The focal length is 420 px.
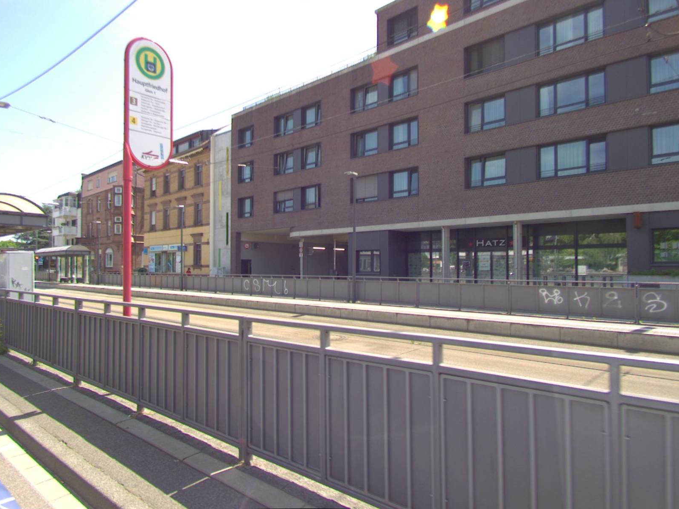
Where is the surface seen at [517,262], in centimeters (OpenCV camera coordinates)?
(868, 37, 2155)

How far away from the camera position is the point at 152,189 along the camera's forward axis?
4594 cm

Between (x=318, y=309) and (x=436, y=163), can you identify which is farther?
(x=436, y=163)

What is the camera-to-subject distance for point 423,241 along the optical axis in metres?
26.9

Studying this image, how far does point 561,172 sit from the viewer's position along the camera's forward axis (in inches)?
818

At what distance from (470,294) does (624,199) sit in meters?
10.5

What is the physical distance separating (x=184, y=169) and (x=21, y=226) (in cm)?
3359

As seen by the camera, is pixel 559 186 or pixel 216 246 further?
pixel 216 246

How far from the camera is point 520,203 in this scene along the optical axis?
2135cm

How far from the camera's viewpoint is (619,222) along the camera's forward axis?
20.7 metres

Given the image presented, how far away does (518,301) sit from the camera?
1209 centimetres

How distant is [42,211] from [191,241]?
102 feet

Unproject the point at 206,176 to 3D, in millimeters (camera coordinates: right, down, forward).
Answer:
(-12563, -7157, 38912)

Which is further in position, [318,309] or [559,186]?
[559,186]

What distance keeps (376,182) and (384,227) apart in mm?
2934

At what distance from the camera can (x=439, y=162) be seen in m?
24.0

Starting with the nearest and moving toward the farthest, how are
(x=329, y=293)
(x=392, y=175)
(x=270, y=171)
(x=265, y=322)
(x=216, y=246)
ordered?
(x=265, y=322) → (x=329, y=293) → (x=392, y=175) → (x=270, y=171) → (x=216, y=246)

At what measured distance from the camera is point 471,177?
76.8 feet

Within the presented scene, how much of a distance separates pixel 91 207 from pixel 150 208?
1754cm

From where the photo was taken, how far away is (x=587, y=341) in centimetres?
905

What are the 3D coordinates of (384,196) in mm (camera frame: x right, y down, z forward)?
(2746, -3464, 26348)

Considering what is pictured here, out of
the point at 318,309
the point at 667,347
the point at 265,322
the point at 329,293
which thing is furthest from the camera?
the point at 329,293

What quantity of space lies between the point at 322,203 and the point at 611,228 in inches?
649
